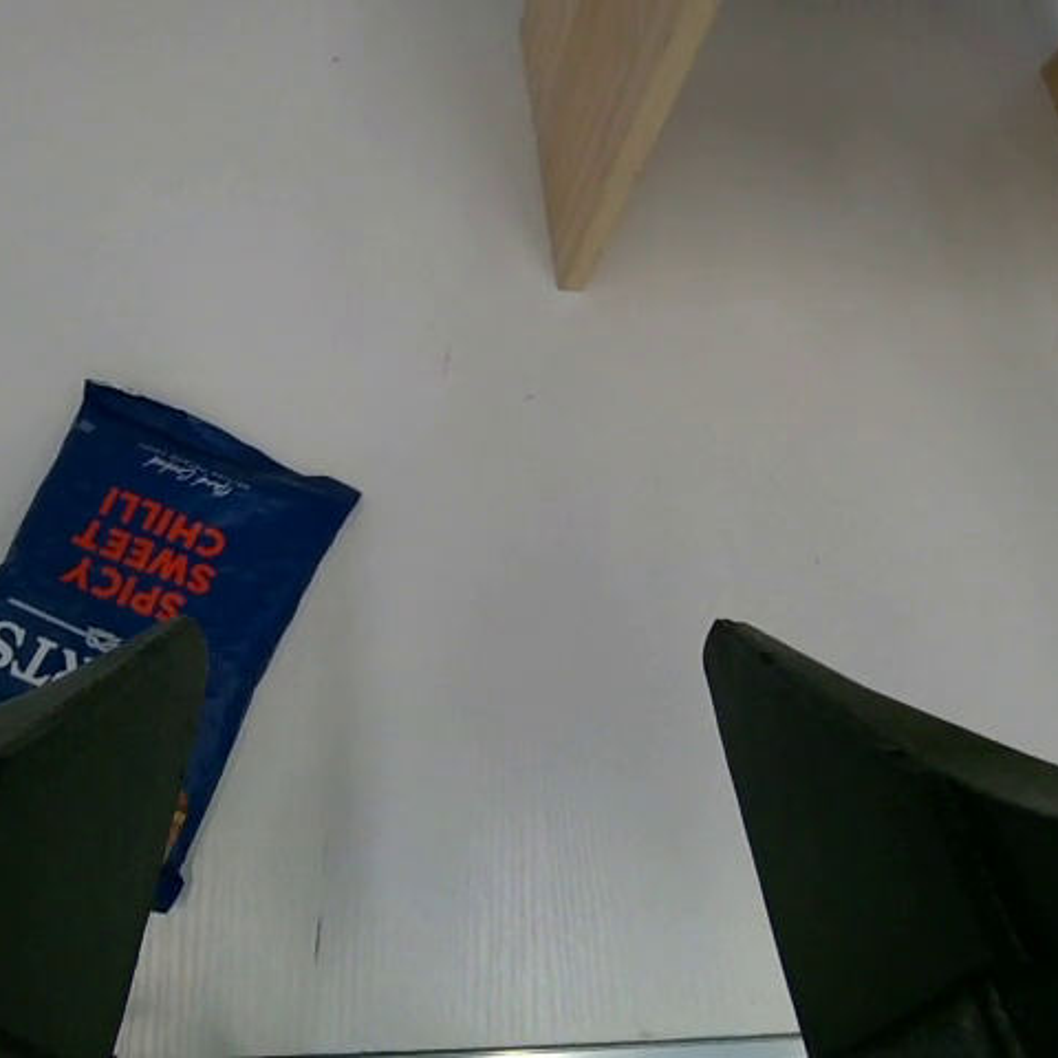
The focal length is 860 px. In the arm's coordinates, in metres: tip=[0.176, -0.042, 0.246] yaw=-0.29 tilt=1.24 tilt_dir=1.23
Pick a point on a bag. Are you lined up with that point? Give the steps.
Bag: at (157, 519)
Going straight down, the gripper lands at: (377, 779)
Offset right in the picture ≈ -0.102 m
Offset up in the picture ≈ 0.103 m
Picture right, in the arm's axes = (cos(yaw), sin(yaw)) = (cos(-0.29), sin(-0.29)) = (0.958, -0.286)
Picture up, in the arm's axes = (-sin(yaw), cos(yaw)) = (0.286, 0.958)
Move = offset right * picture right + offset up * picture up = -0.102 * (0.958, -0.286) + 0.103 * (0.286, 0.958) = (-0.068, 0.128) m
Target = tip + move = (0.176, -0.042) + (-0.068, 0.128) = (0.108, 0.086) m
Length of the move = sqrt((-0.068)^2 + 0.128^2) = 0.145 m
Lined up (within 0.02 m)? 0.145 >= 0.02, so no
